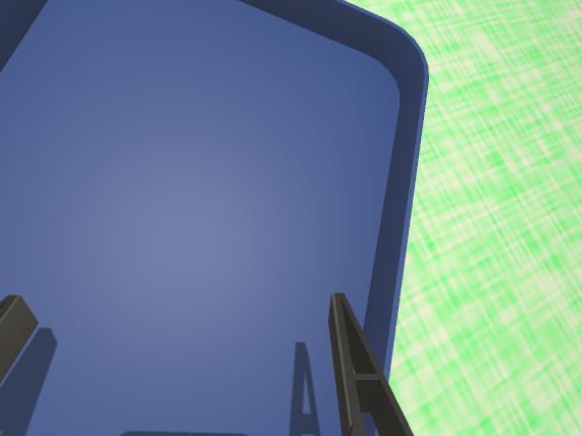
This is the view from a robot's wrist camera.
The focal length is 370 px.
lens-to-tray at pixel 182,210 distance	7.0 in
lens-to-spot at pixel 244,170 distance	7.6 in
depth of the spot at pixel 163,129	7.4 in
